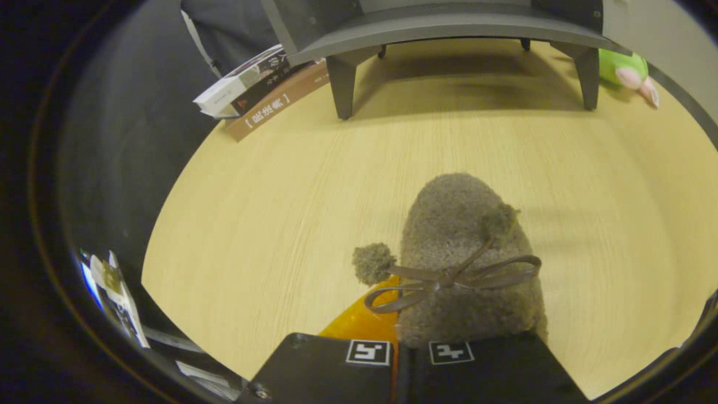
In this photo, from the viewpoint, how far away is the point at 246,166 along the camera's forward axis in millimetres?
334

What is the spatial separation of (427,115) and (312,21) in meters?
0.202

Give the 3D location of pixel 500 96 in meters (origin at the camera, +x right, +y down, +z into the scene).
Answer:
(0.178, -0.158, 0.243)

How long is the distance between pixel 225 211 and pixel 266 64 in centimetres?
29.7

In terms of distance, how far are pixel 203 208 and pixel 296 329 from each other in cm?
26.1

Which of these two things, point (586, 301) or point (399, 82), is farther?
point (399, 82)

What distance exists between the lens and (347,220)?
0.679ft

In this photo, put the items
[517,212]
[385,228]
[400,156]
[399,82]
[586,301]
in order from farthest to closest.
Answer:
[399,82]
[400,156]
[385,228]
[517,212]
[586,301]

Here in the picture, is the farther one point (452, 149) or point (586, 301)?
point (452, 149)

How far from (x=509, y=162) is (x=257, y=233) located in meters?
0.261

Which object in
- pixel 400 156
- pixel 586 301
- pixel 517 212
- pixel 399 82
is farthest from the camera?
pixel 399 82

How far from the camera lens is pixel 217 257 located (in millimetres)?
236

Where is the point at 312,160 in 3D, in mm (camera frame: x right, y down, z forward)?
(-57, -55, 280)

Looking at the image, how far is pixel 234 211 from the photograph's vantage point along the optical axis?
27.5 cm

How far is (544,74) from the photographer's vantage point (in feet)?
0.801

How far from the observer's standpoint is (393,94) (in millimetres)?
316

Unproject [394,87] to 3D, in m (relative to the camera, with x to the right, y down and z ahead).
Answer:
(0.047, -0.202, 0.329)

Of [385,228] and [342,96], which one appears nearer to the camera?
[385,228]

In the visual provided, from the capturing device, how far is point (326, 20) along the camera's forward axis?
226 millimetres

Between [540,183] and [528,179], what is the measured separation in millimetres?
12

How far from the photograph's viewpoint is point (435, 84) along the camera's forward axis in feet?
0.988

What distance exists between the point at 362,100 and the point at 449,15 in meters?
0.195

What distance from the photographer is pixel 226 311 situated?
187 millimetres
